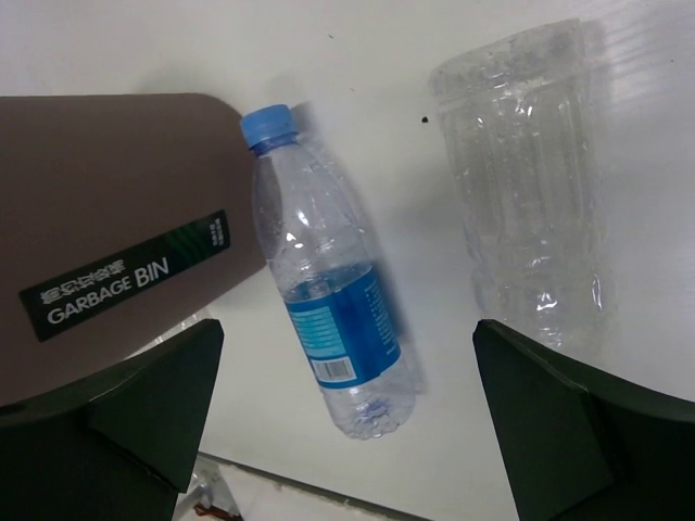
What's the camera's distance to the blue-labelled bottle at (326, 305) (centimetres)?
26.2 cm
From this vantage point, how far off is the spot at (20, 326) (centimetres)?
18.9 cm
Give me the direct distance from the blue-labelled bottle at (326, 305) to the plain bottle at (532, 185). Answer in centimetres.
13.4 cm
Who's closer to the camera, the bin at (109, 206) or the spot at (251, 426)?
The bin at (109, 206)
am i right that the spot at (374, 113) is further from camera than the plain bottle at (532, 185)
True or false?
True
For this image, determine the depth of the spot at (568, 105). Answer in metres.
0.195 m
